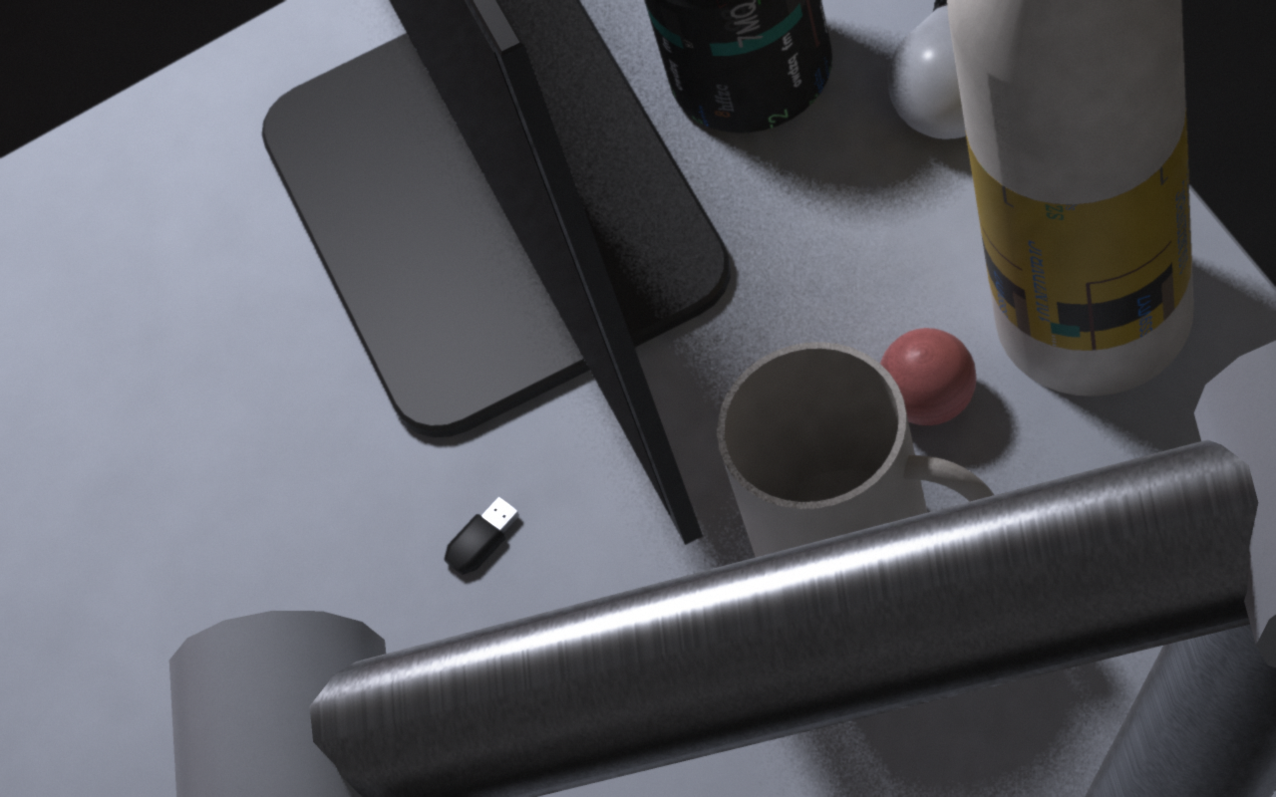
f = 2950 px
1. So how far is the surface at column 601, row 587 from the ball @ column 931, row 375?
1) 0.09 metres 2) 0.17 metres
2) 0.17 metres
2. Tell me: the surface at column 783, row 563 or the monitor @ column 453, row 240, which is nearer the camera?
1) the surface at column 783, row 563 2) the monitor @ column 453, row 240
1) the surface at column 783, row 563
3. What's the camera depth reading for the mug @ column 824, row 448?
1) 0.86 metres 2) 1.28 metres 3) 1.91 metres 4) 2.86 metres
2) 1.28 metres
4. Estimate the distance between the camera and the plug @ column 479, row 537.
1) 0.82 metres 2) 1.31 metres 3) 2.08 metres
2) 1.31 metres
5. What depth does the camera see the ball @ column 931, row 375 at?
1) 1.27 metres 2) 4.45 metres 3) 2.93 metres 4) 1.93 metres
1) 1.27 metres
6. What distance separates the surface at column 672, row 240 from the camera?
1) 0.93 metres 2) 1.37 metres
2) 1.37 metres
7. How much is the distance from the plug @ column 479, row 537 to the monitor @ column 453, row 240?
1) 0.27 metres 2) 0.16 metres
2) 0.16 metres
